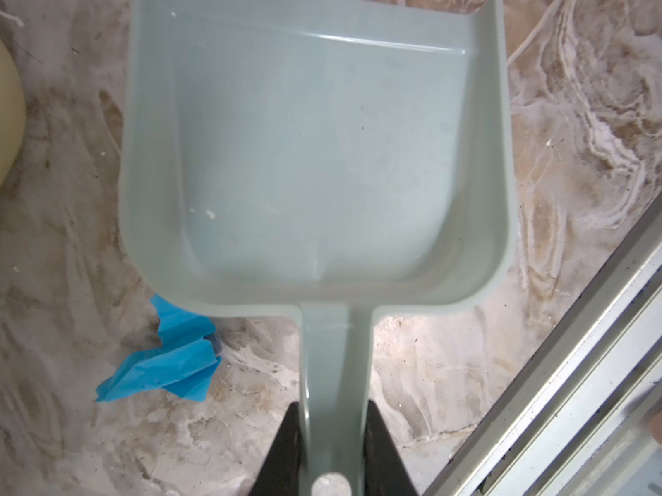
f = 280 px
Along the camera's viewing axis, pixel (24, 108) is 5.1 inches out.
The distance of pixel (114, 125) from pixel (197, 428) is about 6.3 inches.
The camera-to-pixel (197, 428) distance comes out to 6.4 inches.
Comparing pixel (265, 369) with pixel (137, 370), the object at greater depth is pixel (265, 369).
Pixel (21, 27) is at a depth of 5.1 inches.
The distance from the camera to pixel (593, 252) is 6.0 inches.
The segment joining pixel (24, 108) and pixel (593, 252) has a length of 11.5 inches.
